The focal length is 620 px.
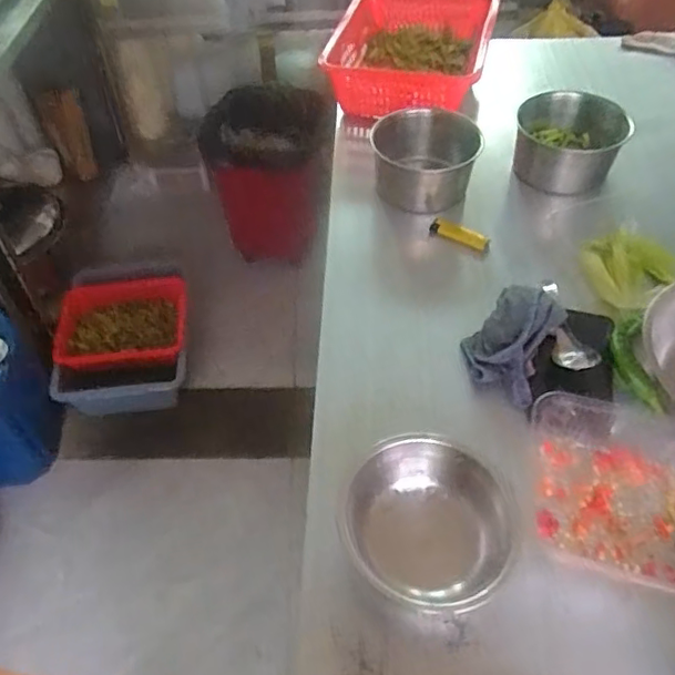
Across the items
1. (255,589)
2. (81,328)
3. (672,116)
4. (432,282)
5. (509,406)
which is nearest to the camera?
(509,406)

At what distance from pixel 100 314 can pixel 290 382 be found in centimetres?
51.0

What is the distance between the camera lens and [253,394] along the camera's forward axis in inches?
62.34

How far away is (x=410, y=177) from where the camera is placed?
844 mm

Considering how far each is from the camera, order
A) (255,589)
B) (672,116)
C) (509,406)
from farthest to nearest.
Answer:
(255,589) → (672,116) → (509,406)

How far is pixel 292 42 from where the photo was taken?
1.651 metres

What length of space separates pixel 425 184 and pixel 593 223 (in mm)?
214

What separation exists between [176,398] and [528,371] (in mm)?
1089

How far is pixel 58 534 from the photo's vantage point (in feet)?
4.653

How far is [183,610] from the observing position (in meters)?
1.367

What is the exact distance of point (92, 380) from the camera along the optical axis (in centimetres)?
144.8

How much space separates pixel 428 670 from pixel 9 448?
107.8cm

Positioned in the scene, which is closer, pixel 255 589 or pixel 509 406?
pixel 509 406

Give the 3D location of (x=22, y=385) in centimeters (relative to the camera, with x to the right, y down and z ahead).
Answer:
(-72.5, 11.0, 139.3)

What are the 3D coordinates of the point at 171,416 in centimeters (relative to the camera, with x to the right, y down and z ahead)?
(-41.6, 19.5, 154.8)

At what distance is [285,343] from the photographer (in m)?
1.673

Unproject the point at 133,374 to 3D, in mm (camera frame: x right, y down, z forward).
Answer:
(-486, 86, 1460)

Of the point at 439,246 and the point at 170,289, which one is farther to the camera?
the point at 170,289

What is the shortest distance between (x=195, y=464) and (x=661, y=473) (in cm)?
106.8

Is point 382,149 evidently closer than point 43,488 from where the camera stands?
Yes

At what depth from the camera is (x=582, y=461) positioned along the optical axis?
2.083 feet

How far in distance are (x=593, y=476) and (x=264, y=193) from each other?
1431mm

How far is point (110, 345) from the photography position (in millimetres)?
1520
